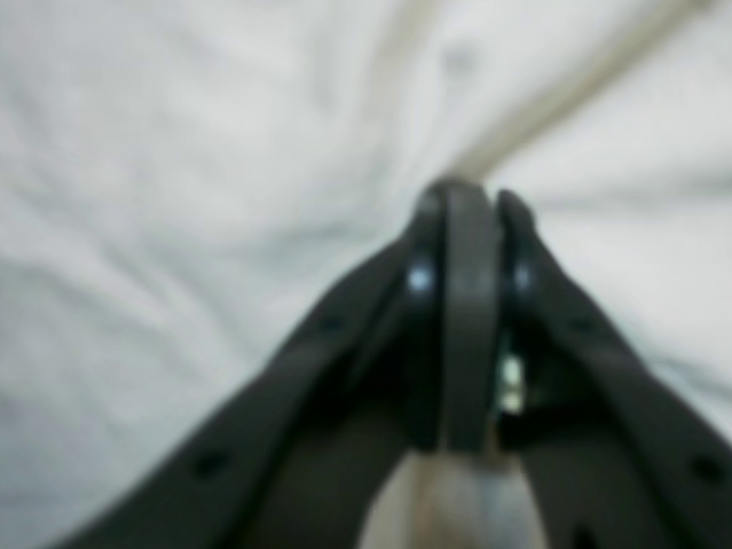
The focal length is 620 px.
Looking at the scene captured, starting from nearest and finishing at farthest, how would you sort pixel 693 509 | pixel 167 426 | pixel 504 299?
pixel 693 509
pixel 504 299
pixel 167 426

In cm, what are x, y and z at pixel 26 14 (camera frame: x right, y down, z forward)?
(-6.4, -5.0, 12.9)

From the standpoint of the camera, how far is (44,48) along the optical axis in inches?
5.10

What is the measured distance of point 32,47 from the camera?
5.13 inches

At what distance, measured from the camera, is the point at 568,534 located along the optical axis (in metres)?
0.082

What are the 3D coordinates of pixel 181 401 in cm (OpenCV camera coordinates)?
(-3.8, 2.7, 14.1)

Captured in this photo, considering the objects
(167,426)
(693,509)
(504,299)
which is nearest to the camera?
(693,509)

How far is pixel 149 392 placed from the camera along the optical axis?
143 mm

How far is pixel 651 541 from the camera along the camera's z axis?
0.060 meters

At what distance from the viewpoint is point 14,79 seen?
0.438 ft

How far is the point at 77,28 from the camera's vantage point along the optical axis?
0.414 ft

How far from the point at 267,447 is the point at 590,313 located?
0.048 meters

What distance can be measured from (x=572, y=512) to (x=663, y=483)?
0.025 meters

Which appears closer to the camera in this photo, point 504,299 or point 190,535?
point 190,535

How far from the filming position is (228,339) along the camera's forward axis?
13.6cm

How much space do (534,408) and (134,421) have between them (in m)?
0.093

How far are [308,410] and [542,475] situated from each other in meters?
0.039

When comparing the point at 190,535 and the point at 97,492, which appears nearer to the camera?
the point at 190,535

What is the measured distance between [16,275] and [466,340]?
0.103 metres

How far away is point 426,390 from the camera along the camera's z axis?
100 mm

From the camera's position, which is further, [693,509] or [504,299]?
[504,299]

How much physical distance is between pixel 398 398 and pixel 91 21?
0.300ft

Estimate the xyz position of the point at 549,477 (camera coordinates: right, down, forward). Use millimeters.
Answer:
(27, 29, 87)
